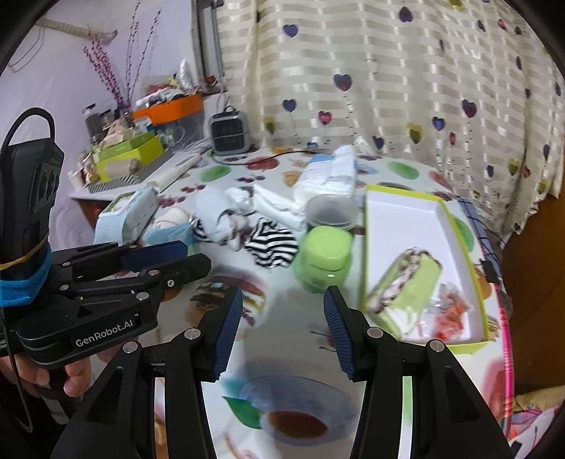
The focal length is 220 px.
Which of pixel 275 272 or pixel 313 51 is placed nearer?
pixel 275 272

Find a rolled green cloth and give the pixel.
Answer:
[410, 282]

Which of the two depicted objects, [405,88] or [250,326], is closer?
[250,326]

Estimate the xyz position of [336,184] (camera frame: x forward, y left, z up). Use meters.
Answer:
(0.294, -0.079, 0.073)

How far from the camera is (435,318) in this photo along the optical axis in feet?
0.584

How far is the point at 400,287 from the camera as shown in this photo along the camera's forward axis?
0.187 metres

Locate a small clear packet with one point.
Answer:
(450, 311)

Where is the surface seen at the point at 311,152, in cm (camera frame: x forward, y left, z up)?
(58.3, -8.7, 24.1)

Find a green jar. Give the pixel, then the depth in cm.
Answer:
(325, 258), 20.4 cm

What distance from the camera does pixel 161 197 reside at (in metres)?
0.456

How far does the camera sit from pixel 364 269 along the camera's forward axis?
9.79 inches

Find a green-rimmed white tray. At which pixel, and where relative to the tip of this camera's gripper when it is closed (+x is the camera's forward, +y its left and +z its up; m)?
[406,215], offset (0.201, -0.216, 0.073)

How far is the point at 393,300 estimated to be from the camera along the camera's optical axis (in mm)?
179

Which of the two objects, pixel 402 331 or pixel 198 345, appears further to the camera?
pixel 402 331

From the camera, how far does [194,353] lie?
0.069 meters

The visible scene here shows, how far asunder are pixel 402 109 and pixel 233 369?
0.780 metres

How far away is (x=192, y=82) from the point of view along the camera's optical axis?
0.686 metres

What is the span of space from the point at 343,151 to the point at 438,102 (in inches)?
18.15

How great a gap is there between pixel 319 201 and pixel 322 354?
18.4 cm

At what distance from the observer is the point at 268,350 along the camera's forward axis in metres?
0.194

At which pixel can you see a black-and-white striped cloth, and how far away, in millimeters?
(270, 247), 265 millimeters

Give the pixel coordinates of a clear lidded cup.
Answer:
(330, 212)

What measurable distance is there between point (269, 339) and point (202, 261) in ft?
0.360
